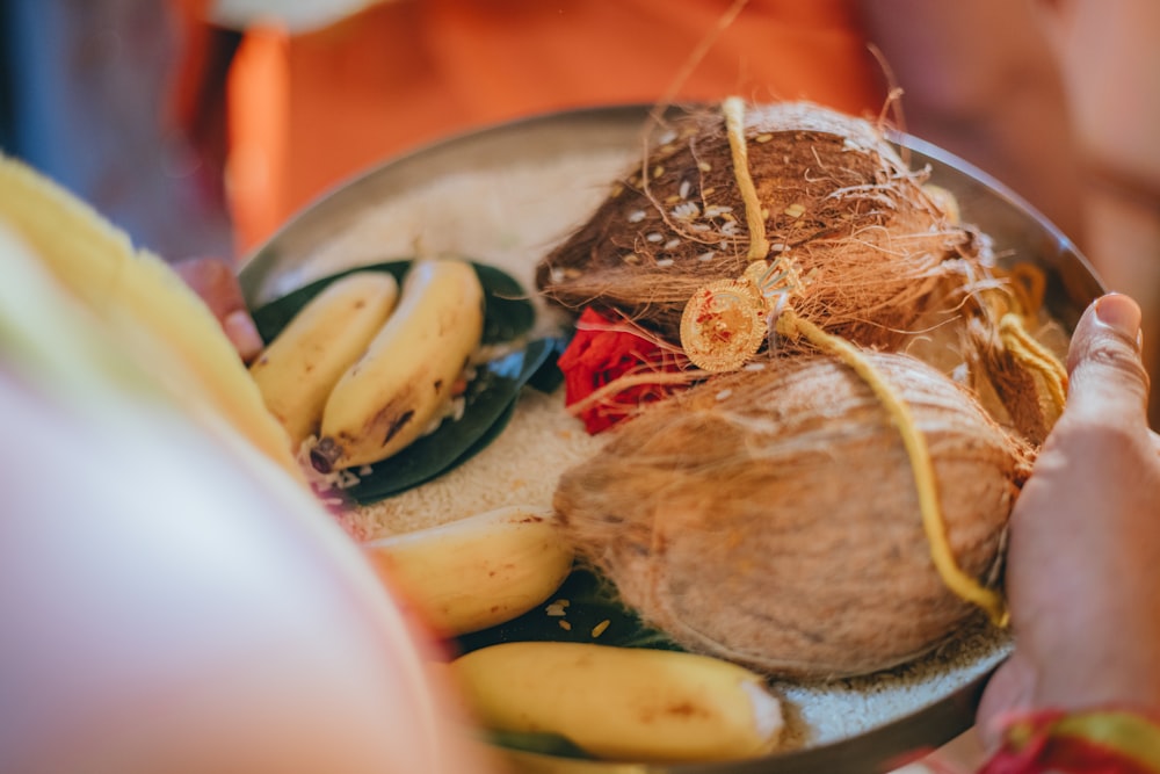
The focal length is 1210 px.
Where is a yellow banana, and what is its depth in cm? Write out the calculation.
Position in the image: (623, 700)
Opposite edges: (454, 677), (781, 721)
Apparent span = √((781 - 454)² + (721 - 677)²) = 330 px
Actual span ≈ 9.3 cm
Distance = focal length × actual span / apparent span = 1210 × 9.3 / 330 = 34.1 cm
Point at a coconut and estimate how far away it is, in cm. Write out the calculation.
Position in the image: (798, 513)
Opposite edges: (565, 527), (1014, 499)
Apparent span = √((1014 - 565)² + (527 - 499)²) = 450 px
Actual span ≈ 12.6 cm
Distance = focal length × actual span / apparent span = 1210 × 12.6 / 450 = 33.9 cm
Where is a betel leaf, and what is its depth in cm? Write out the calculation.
Position in the image: (478, 393)
Opposite edges: (265, 340), (555, 361)
Apparent span = √((555 - 265)² + (361 - 340)²) = 291 px
Actual span ≈ 10.2 cm
Distance = focal length × actual span / apparent span = 1210 × 10.2 / 291 = 42.4 cm
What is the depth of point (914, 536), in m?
0.327
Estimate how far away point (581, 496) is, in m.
0.357
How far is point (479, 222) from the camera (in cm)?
51.6
